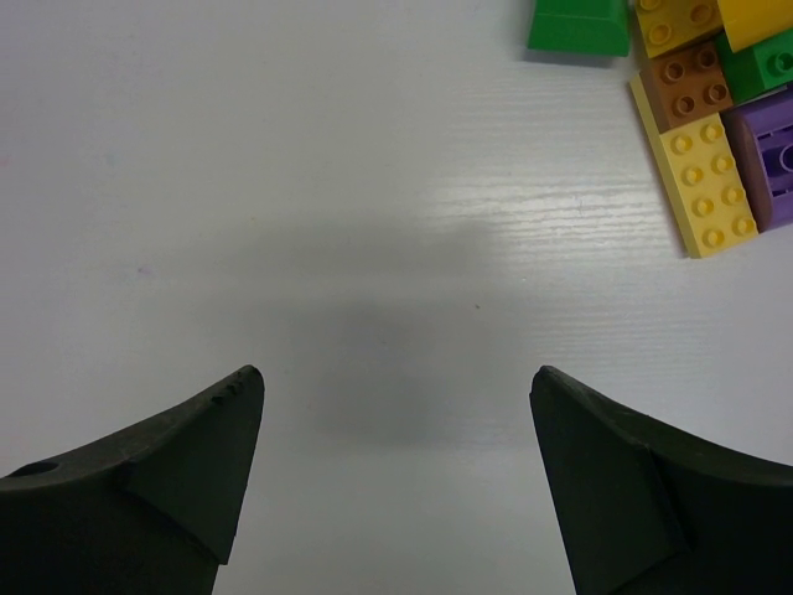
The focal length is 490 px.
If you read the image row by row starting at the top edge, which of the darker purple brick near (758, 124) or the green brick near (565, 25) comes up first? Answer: the green brick
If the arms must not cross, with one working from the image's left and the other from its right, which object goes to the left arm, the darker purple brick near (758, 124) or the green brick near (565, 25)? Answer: the green brick
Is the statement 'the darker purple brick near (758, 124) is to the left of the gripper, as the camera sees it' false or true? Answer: false
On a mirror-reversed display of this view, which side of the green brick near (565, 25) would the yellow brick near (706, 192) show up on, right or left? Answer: left
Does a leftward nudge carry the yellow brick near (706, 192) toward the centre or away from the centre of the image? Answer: toward the centre
